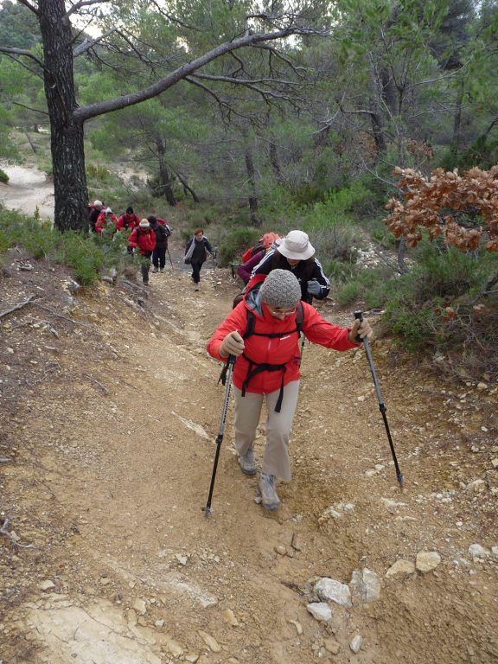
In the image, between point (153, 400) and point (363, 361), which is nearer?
point (153, 400)

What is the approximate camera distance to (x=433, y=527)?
3.04m

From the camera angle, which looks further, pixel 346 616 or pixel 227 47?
pixel 227 47

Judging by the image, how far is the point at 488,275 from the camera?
4977 millimetres

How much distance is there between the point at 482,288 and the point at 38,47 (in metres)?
9.16

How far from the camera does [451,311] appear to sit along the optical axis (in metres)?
4.51

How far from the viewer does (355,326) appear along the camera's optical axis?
10.4ft

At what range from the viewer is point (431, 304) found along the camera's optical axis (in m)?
5.12

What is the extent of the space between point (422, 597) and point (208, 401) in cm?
314

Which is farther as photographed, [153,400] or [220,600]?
[153,400]

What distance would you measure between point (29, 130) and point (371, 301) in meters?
43.2

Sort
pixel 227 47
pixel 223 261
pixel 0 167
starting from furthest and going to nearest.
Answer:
1. pixel 0 167
2. pixel 223 261
3. pixel 227 47

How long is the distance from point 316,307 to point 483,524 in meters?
5.71

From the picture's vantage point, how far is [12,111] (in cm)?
2588

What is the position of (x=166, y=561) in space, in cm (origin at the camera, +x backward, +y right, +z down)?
(-269, -50, 140)

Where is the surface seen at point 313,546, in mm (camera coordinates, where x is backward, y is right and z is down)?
(-3100, 453, 1509)

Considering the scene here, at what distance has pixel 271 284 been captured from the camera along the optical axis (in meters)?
2.87

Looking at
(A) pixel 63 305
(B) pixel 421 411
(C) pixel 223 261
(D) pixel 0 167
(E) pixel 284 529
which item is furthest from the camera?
(D) pixel 0 167

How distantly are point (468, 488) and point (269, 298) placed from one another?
82.5 inches

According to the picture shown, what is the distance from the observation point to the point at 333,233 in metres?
9.96

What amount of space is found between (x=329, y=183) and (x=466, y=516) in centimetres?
1178

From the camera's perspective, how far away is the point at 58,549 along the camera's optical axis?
2.45 metres

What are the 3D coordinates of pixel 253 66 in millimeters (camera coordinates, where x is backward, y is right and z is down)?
(-9523, 103, -5739)
